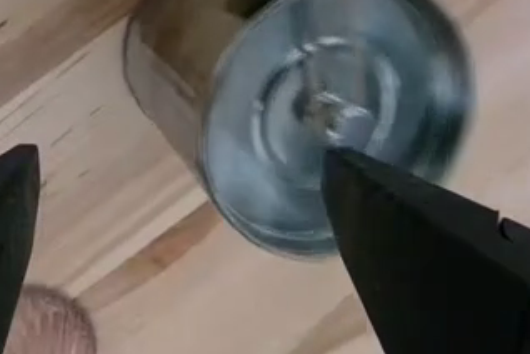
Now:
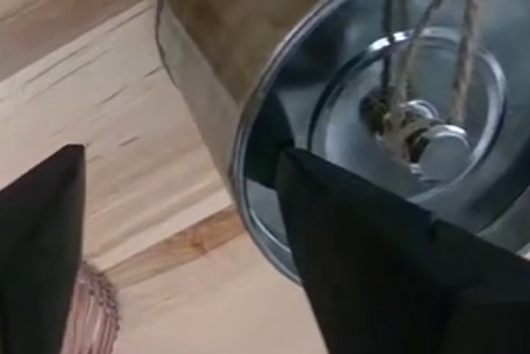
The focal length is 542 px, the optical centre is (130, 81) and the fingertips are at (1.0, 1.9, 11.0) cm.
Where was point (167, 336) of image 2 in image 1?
[142, 350]
